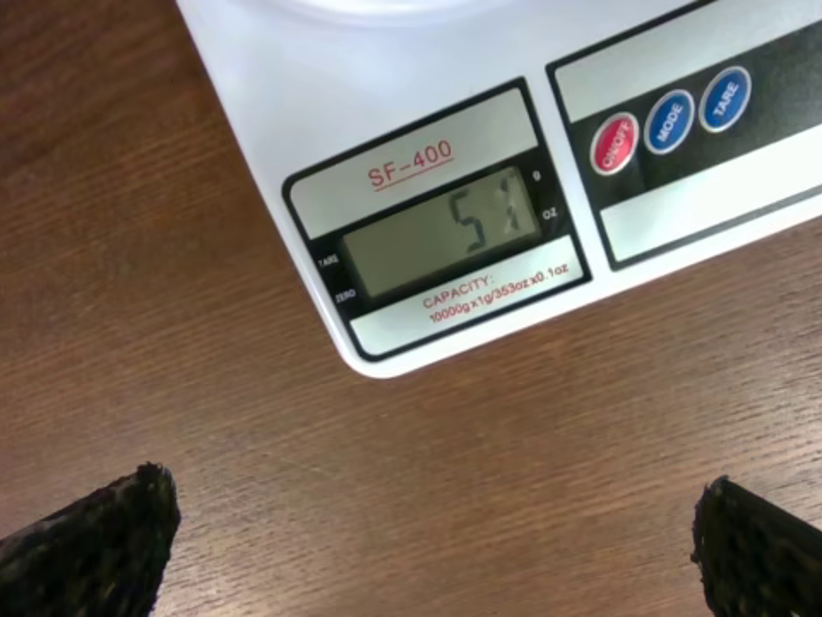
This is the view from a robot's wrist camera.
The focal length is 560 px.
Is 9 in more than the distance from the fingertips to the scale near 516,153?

Yes

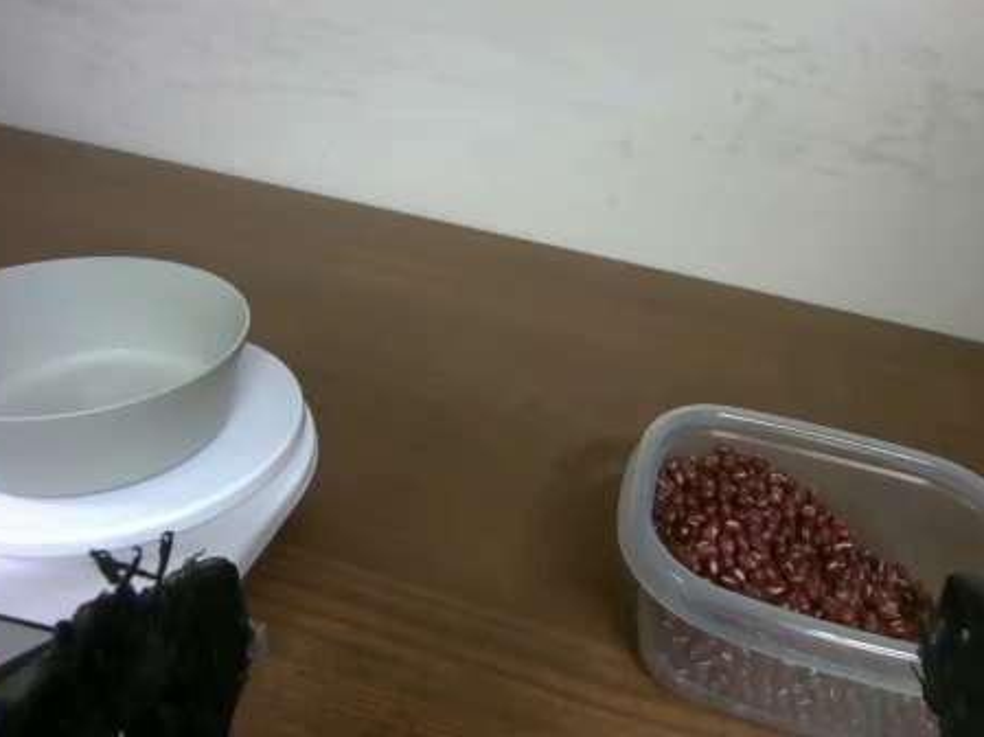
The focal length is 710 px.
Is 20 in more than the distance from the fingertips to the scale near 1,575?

Yes

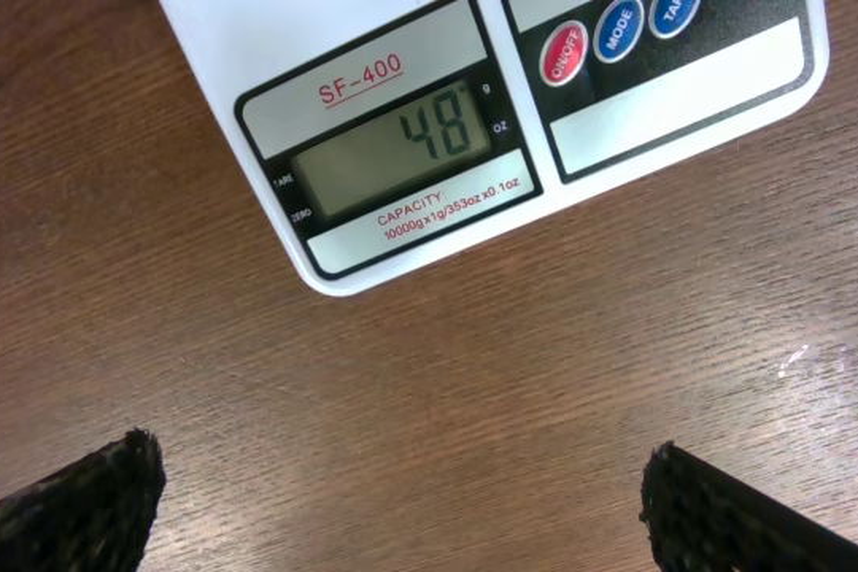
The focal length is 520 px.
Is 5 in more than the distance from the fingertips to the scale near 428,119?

Yes

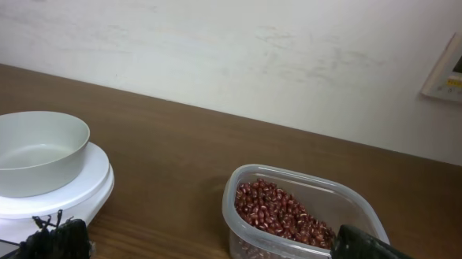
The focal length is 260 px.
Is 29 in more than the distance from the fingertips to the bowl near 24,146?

Yes

